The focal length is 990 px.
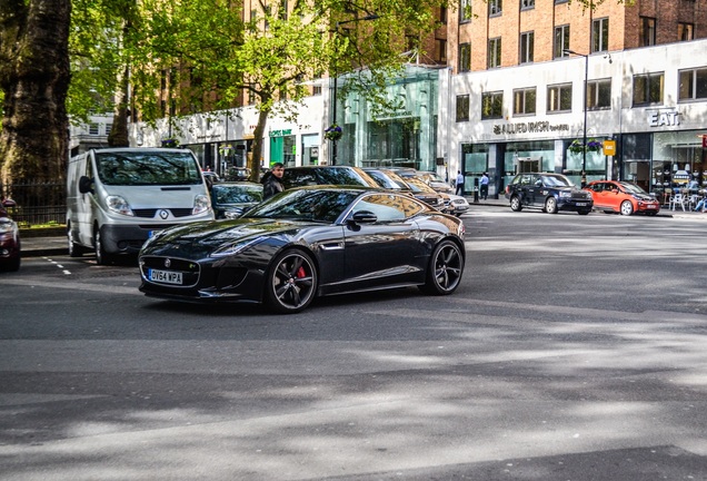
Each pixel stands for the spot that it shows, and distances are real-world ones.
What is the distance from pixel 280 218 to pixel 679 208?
39737mm

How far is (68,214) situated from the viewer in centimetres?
1942

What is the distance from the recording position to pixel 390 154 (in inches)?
2506

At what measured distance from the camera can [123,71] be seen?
44875 millimetres

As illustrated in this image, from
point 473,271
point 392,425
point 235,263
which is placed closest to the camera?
point 392,425

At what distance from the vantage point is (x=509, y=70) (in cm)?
5722

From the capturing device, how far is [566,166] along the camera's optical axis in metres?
53.6

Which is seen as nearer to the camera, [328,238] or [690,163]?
[328,238]

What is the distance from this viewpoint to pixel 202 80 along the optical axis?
1731 inches

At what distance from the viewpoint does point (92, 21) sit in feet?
118

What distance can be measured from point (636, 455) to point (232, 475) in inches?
80.8

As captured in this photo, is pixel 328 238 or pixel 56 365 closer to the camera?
pixel 56 365

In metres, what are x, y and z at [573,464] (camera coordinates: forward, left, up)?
(4.89, -1.08, -1.11)

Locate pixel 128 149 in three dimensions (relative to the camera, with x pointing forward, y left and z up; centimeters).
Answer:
(1808, 410, 165)

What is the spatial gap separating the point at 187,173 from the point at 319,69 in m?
24.3

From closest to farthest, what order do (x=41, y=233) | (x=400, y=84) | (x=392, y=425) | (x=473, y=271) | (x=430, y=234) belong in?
1. (x=392, y=425)
2. (x=430, y=234)
3. (x=473, y=271)
4. (x=41, y=233)
5. (x=400, y=84)

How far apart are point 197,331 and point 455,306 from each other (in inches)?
129

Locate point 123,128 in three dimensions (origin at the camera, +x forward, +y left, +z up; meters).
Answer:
(43.56, 10.09, 4.91)

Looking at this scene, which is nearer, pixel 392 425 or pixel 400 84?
pixel 392 425

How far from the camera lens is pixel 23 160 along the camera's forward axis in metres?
24.7

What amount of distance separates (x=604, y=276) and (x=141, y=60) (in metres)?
27.3

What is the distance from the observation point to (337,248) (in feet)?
35.9

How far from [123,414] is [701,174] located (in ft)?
145
